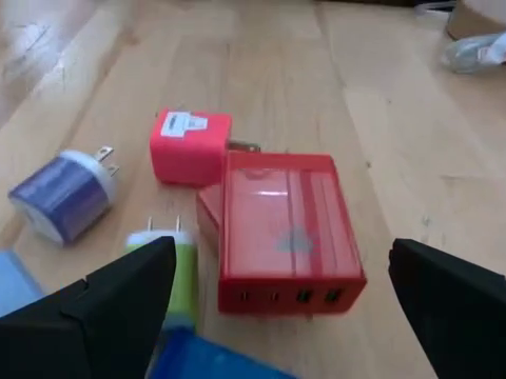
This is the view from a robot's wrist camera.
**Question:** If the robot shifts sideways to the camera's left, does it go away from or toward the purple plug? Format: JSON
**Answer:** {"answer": "toward"}

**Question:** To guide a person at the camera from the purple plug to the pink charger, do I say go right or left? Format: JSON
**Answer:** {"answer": "right"}

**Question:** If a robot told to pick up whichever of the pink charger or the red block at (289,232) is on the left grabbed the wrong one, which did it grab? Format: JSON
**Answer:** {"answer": "the red block"}

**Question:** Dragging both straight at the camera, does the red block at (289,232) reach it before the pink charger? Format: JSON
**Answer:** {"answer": "yes"}

